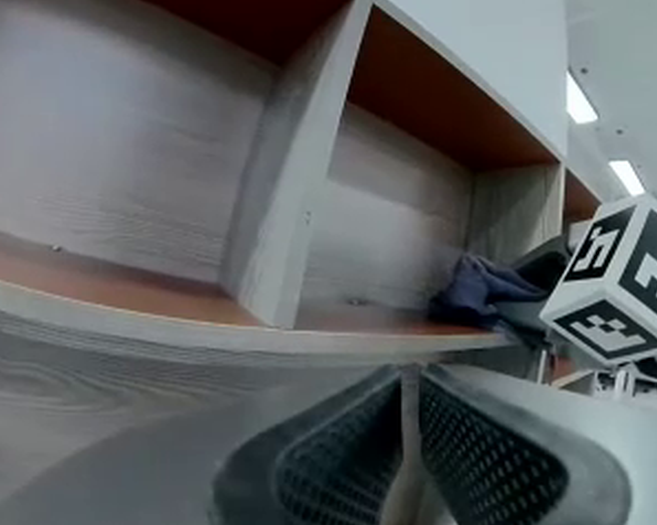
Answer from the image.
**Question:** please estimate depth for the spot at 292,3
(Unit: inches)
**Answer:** approx. 7.4 in

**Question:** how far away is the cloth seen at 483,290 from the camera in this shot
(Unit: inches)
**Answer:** approx. 11.5 in

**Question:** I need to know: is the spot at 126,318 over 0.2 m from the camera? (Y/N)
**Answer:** N

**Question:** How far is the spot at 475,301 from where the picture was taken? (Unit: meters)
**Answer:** approx. 0.293 m

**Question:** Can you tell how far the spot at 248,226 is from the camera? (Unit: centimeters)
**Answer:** approx. 23.7 cm

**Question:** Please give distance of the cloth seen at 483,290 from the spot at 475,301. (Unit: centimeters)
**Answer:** approx. 1.3 cm

